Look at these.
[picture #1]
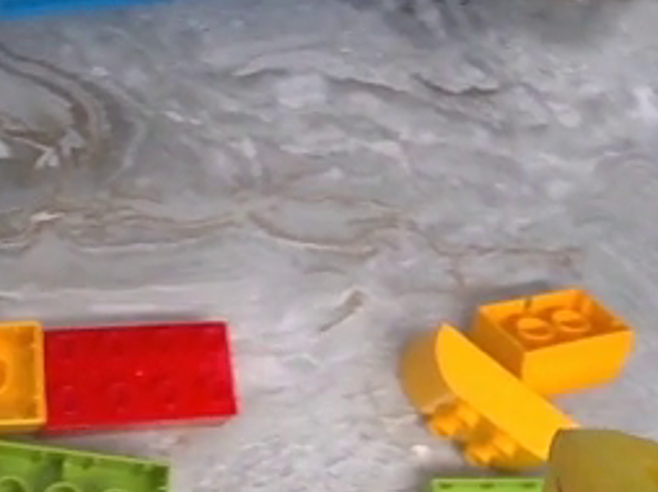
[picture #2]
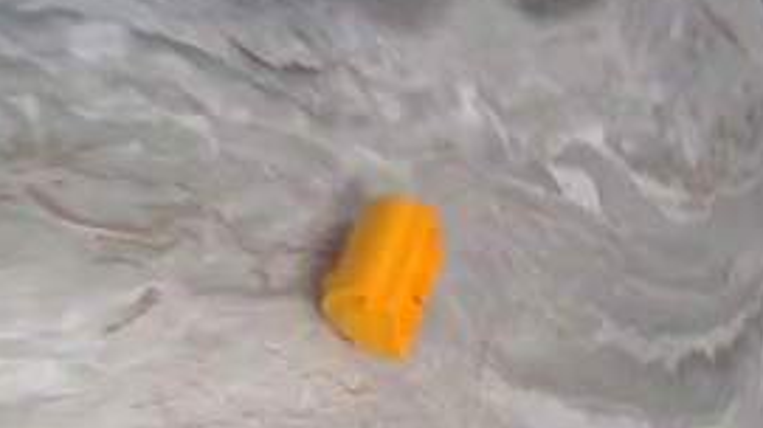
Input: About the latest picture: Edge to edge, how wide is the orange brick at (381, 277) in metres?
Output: 0.038 m.
